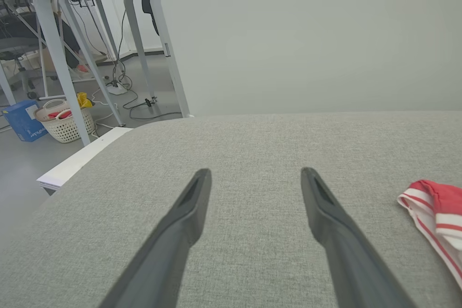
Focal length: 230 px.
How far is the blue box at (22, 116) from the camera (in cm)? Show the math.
Actual span ≈ 22.3 cm
Edges: (17, 102), (32, 141)
Span in the image = √((32 - 17)² + (141 - 102)²) = 42 px
Depth = focal length × actual span / span in the image = 230 × 22.3 / 42 = 122.1 cm
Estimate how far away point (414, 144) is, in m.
0.287
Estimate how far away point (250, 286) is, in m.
0.175
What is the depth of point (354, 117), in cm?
37.8
